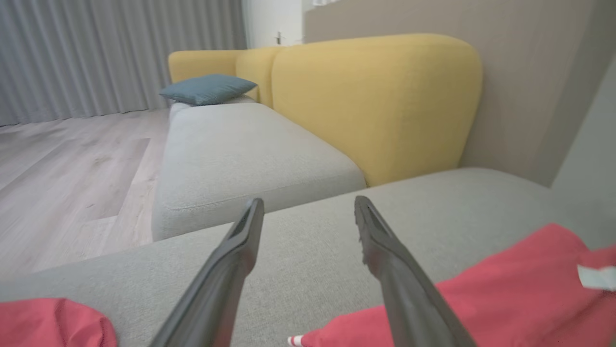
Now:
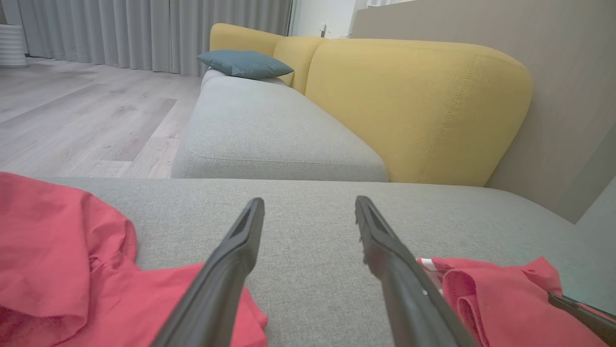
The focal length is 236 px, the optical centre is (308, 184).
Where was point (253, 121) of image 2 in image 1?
[221, 156]
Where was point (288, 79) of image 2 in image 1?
[254, 94]
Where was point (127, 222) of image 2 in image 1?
[102, 320]
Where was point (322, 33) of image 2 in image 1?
[278, 40]
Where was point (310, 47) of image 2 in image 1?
[268, 58]
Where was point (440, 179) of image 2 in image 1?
[413, 170]
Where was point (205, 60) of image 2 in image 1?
[168, 94]
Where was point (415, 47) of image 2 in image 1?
[362, 48]
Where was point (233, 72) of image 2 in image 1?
[197, 101]
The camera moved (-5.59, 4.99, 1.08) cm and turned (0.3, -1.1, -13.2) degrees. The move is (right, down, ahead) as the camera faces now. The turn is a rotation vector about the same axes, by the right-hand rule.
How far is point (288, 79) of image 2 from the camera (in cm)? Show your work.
In image 1: (254, 94)
Lens distortion: small
With the camera's turn undone = (254, 94) rotated by (-0.3, 1.1, 13.2) degrees = (280, 86)
Parallax in x = 280 − 288 = -8 px, too small to triangulate
Depth ≈ 175.5 cm
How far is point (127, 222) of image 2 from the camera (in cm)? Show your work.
In image 1: (102, 320)
Lens distortion: too large to triangulate
Depth ≈ 21.1 cm
